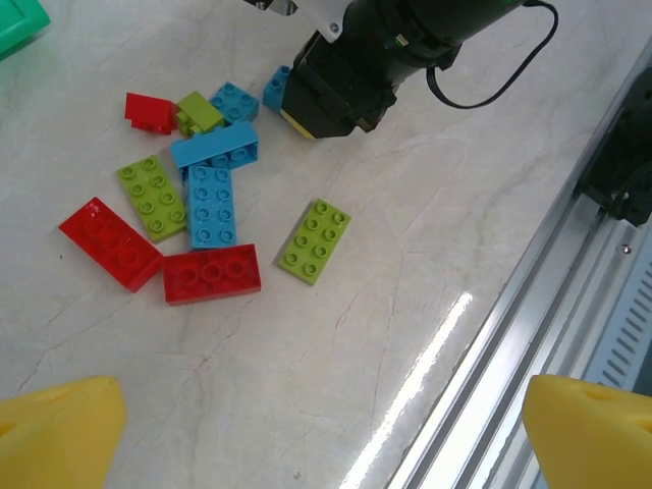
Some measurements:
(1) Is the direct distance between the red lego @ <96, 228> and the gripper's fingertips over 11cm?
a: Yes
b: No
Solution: a
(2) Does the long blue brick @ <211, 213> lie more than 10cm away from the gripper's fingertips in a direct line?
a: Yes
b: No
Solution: a
